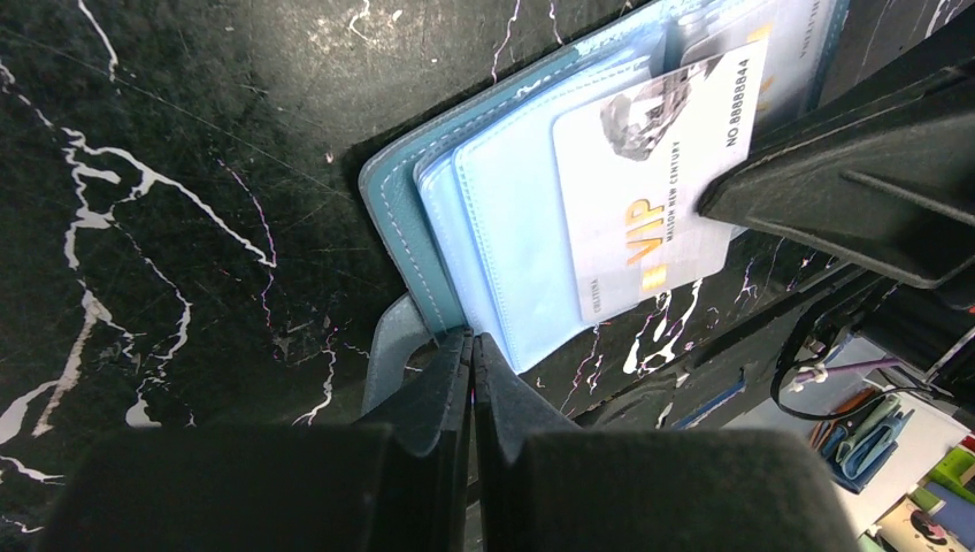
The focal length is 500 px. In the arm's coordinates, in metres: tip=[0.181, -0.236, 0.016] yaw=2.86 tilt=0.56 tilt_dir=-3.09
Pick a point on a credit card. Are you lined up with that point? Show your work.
Credit card: at (644, 173)
Where the gripper would land: (461, 327)
Error right in the picture ≈ 0.050 m
Error up in the picture ≈ 0.047 m
Picture right, in the arm's axes = (cos(yaw), sin(yaw)) = (cos(2.86), sin(2.86)) = (-0.961, 0.278)
Picture up, in the arm's axes = (-sin(yaw), cos(yaw)) = (-0.278, -0.961)
Move = error right × picture right + error up × picture up = 0.050 × (-0.961, 0.278) + 0.047 × (-0.278, -0.961) = (-0.061, -0.031) m
New position = tip + move = (0.181, -0.236) + (-0.061, -0.031) = (0.120, -0.267) m
Length of the move = √((-0.061)² + (-0.031)²) = 0.068 m
Lined up (within 0.02 m)? 0.068 ≥ 0.02, so no
